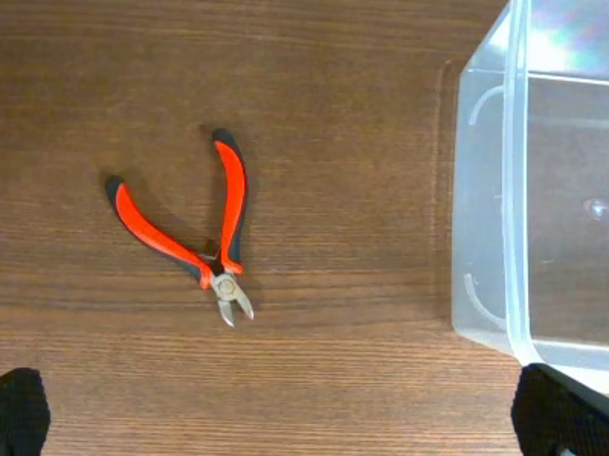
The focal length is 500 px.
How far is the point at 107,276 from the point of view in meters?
0.275

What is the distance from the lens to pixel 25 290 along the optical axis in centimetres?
27.1

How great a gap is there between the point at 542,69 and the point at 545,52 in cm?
1.3

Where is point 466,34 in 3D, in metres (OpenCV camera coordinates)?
(0.101, -0.122, 0.312)

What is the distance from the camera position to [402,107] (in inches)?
11.88

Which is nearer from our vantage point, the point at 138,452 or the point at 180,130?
the point at 138,452

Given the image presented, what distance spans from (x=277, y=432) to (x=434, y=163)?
6.97 inches

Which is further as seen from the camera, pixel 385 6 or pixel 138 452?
pixel 385 6

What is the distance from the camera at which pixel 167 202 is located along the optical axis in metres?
0.284

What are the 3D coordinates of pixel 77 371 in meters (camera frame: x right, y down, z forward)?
(-0.125, 0.078, 0.267)

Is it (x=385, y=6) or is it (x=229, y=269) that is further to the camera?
(x=385, y=6)

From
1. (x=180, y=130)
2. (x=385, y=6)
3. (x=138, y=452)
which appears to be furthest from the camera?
(x=385, y=6)

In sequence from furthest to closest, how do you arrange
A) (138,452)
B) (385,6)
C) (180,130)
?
(385,6), (180,130), (138,452)

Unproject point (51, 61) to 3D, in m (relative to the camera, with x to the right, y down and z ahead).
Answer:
(-0.155, -0.101, 0.292)

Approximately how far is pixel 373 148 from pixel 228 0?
0.428ft

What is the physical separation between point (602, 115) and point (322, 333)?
21.7 centimetres

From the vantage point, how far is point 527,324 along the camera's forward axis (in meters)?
0.190

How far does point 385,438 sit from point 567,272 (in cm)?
14.2

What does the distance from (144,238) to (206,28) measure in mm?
136

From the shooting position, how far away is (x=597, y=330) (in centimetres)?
28.9

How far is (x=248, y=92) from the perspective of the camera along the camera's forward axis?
297 mm

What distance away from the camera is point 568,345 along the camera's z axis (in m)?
0.288

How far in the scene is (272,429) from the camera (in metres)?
0.269
